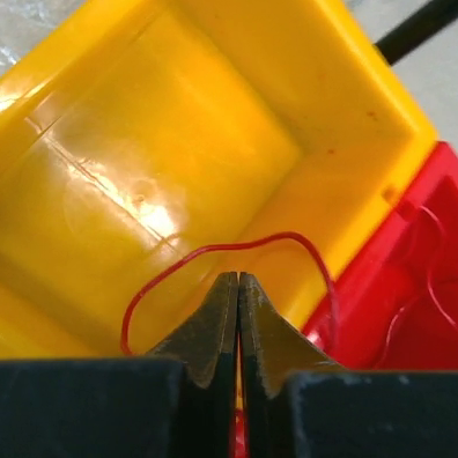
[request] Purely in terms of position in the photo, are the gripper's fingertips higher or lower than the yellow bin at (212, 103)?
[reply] lower
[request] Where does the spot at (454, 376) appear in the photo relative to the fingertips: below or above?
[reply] below
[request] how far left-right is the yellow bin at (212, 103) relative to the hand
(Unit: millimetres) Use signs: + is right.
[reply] -14
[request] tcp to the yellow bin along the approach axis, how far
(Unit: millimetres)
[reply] 105
